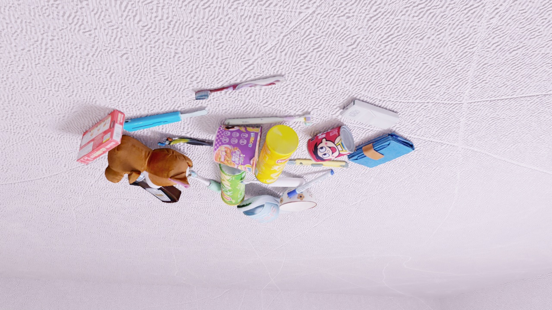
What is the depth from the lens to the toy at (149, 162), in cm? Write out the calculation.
Opposite edges: (108, 152), (192, 165)
Physical span parallel to the image plane ≈ 20.6 cm
Span in pixels = √((192 - 108)² + (165 - 152)²) = 85 px
Focal length ≈ 400 px
Depth = focal length · physical span / span in pixels = 400 · 20.6 / 85 = 96.9 cm
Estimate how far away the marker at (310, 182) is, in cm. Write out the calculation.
Opposite edges: (287, 196), (333, 171)
Physical span parallel to the image plane ≈ 14.7 cm
Span in pixels = √((333 - 287)² + (196 - 171)²) = 52 px
Depth = focal length · physical span / span in pixels = 400 · 14.7 / 52 = 113.1 cm
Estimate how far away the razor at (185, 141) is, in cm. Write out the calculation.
Opposite edges: (158, 142), (212, 142)
Physical span parallel to the image plane ≈ 13.0 cm
Span in pixels = 212 - 158 = 54 px
Depth = focal length · physical span / span in pixels = 400 · 13.0 / 54 = 96.3 cm
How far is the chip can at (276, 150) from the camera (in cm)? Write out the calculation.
Opposite edges: (286, 125), (265, 184)
Physical span parallel to the image plane ≈ 14.7 cm
Span in pixels = √((286 - 265)² + (184 - 125)²) = 63 px
Depth = focal length · physical span / span in pixels = 400 · 14.7 / 63 = 93.3 cm
